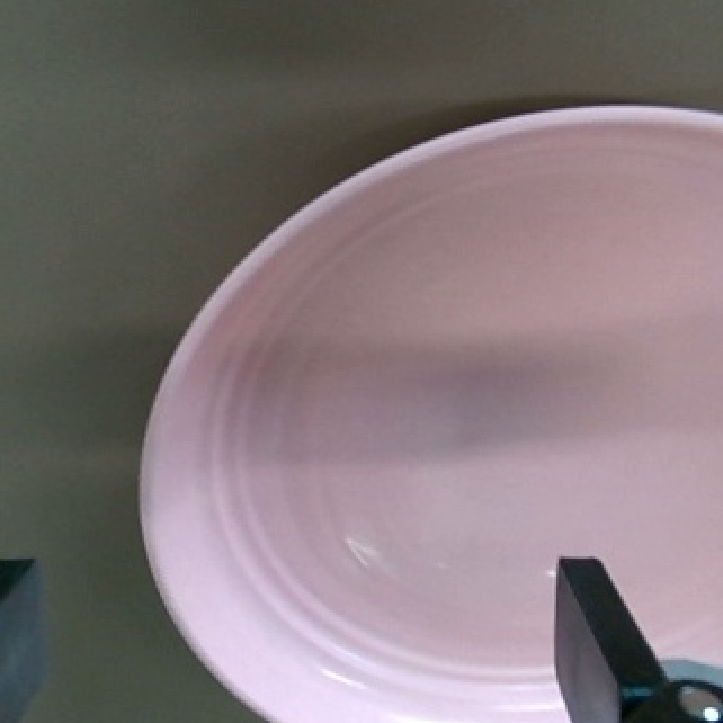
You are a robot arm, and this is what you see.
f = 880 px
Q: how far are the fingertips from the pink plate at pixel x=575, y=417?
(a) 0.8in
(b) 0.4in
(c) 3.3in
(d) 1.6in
c
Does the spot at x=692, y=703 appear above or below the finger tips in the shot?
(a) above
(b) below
b
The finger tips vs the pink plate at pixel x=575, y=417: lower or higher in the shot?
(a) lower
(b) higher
a
